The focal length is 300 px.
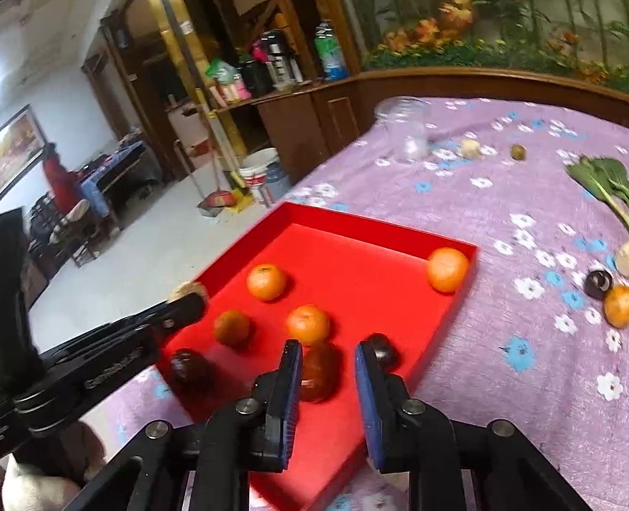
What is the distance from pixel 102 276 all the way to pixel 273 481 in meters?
2.918

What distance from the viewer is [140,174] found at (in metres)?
3.505

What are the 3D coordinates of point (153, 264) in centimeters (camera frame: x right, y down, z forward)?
(-125.3, 5.4, 208.1)

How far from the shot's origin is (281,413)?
0.073 meters

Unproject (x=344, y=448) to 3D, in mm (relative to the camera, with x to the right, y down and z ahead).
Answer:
(19, 124, 163)

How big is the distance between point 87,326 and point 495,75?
9.694ft

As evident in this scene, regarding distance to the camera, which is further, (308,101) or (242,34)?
(242,34)

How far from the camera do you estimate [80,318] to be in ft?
6.320

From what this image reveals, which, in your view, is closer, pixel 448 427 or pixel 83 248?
pixel 448 427

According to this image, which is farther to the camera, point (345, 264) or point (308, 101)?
point (308, 101)

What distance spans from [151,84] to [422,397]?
400.9cm

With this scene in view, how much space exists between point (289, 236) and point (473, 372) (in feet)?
0.826

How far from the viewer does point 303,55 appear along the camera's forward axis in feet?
4.438

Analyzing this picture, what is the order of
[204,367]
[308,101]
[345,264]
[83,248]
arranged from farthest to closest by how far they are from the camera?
[83,248] → [308,101] → [345,264] → [204,367]

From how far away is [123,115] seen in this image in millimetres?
3614

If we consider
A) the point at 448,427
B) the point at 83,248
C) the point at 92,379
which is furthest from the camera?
the point at 83,248

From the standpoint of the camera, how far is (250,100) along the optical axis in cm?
156.8

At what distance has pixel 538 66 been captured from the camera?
2.522ft

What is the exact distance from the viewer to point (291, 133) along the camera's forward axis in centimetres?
160.5

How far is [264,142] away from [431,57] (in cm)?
142.9

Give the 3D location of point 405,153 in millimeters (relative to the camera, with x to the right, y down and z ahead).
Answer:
(131, -151, 406)

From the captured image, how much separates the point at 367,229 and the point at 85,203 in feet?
11.439

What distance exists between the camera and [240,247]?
329mm
